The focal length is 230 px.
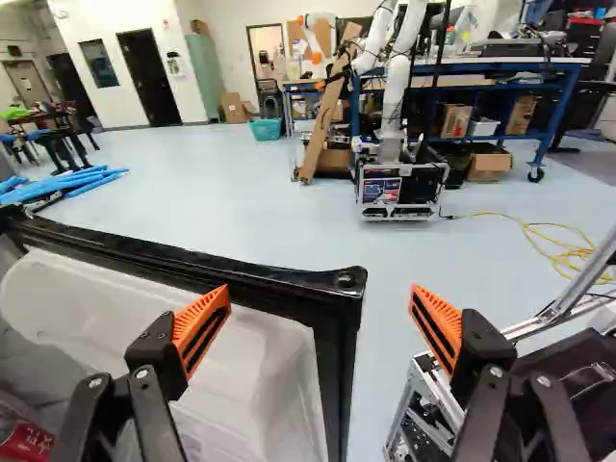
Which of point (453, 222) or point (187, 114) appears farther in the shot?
point (187, 114)

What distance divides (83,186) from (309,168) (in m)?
2.65

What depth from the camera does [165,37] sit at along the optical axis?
17.259ft

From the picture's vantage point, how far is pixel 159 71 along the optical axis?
5.67m

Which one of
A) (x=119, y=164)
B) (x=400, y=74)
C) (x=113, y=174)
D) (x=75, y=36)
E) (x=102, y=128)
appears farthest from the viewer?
(x=102, y=128)

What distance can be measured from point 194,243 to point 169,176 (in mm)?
1786

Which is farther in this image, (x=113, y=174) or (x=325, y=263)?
(x=113, y=174)

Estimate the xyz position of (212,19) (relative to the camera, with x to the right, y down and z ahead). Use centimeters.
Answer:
(-263.1, -552.6, 561.1)

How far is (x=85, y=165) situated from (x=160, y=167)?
85.3cm

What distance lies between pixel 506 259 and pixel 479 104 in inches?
60.62

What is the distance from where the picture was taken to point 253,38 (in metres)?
5.83

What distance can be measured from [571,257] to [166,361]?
200.7 cm

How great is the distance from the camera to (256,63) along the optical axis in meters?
6.11

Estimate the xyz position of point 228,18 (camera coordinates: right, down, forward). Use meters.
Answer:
(-2.215, -5.534, 5.606)

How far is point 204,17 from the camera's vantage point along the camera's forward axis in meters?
5.59

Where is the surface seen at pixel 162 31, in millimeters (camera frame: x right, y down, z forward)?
(-3629, -4896, 5208)

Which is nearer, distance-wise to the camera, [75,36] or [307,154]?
[307,154]

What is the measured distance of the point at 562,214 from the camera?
5.597ft

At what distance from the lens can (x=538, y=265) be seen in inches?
51.28

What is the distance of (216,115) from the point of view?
642.6 cm

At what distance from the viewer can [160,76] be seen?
5.74 metres

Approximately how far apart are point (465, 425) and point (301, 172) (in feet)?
7.92

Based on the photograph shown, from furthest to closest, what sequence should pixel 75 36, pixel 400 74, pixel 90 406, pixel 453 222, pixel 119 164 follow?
pixel 75 36
pixel 119 164
pixel 453 222
pixel 400 74
pixel 90 406
